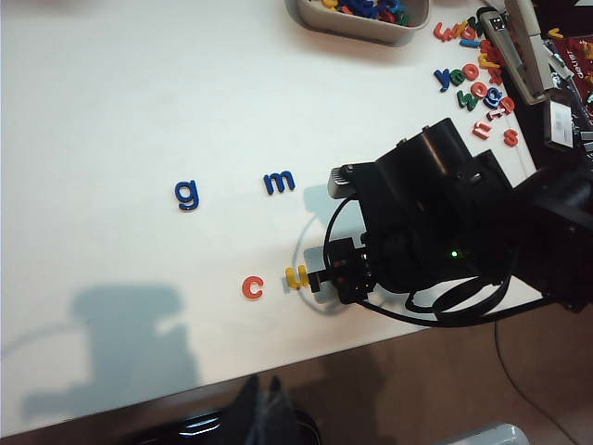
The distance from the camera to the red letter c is 45.0 cm.
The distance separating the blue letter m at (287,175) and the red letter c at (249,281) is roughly 13.1 cm.
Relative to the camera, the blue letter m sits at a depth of 49.1 cm.
